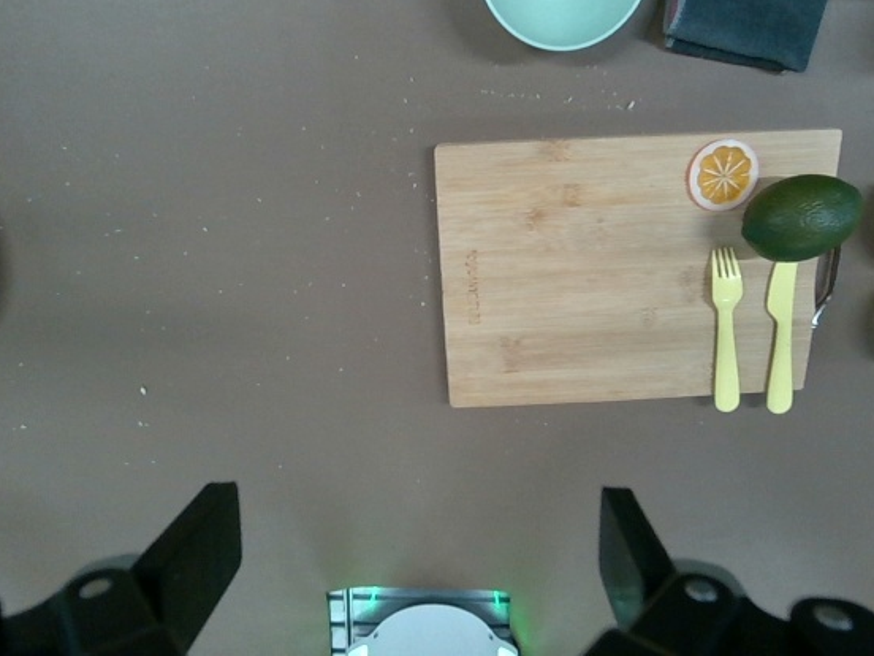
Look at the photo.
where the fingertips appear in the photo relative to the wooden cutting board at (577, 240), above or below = below
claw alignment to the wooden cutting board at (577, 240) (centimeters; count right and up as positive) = [10.7, 5.1]
